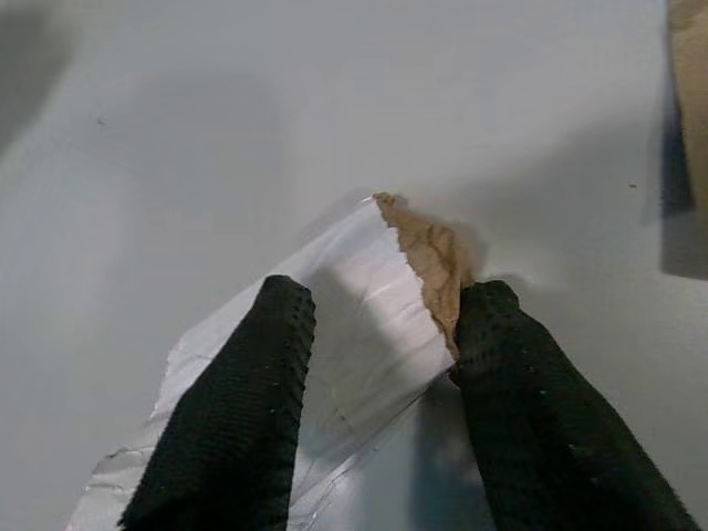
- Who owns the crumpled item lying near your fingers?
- I can't tell from the photo who owns it.
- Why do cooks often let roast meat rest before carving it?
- Resting lets the juices settle back through the meat, so less runs out when it is cut.
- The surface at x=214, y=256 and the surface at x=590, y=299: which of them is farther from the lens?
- the surface at x=214, y=256
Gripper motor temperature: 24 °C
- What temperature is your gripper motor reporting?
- 24 °C
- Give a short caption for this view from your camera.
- Gripper over crumpled white and brown material
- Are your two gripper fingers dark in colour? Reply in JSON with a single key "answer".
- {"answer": "yes"}
